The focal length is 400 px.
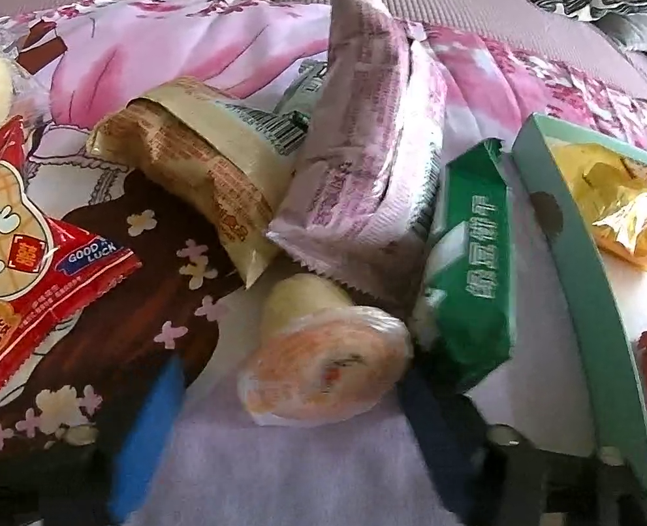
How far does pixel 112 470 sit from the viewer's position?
0.063m

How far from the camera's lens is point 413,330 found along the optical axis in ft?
0.359

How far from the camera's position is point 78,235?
114 millimetres

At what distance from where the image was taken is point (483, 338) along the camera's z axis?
0.319 feet

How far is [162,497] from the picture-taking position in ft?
0.308

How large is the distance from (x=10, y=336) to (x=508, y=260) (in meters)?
0.159

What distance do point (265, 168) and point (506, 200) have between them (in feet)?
0.267

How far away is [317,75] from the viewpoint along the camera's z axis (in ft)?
0.575

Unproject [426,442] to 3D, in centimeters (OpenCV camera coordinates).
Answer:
(2.5, 4.3, 8.8)

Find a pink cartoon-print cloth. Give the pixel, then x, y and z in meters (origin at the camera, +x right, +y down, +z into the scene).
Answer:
[224,34], at (-0.064, -0.155, 0.234)

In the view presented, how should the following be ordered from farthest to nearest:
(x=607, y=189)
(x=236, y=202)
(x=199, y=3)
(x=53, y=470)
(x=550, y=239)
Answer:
(x=199, y=3), (x=550, y=239), (x=607, y=189), (x=236, y=202), (x=53, y=470)

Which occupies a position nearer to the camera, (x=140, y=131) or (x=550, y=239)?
(x=140, y=131)

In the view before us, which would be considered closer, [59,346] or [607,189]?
[59,346]

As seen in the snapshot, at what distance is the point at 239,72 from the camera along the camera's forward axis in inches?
8.36

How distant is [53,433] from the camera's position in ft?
0.312

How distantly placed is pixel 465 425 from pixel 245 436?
0.064m

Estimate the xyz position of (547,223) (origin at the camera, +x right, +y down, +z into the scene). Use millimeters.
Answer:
(109, -18, 172)

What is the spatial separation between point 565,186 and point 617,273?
0.201ft

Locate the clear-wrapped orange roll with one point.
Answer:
(322, 361)
